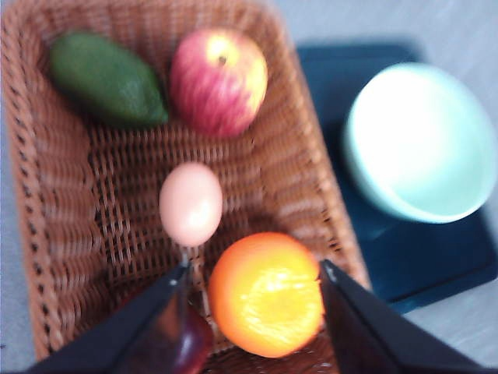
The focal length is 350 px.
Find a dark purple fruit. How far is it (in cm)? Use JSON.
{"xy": [194, 343], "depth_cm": 20.4}
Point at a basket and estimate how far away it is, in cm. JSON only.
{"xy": [61, 195], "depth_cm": 22.3}
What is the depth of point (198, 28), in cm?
28.4
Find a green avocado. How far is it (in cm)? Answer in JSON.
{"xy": [109, 78], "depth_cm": 23.1}
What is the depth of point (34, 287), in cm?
18.8
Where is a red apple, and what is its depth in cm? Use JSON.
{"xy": [218, 82], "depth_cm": 23.3}
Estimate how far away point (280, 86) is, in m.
0.281
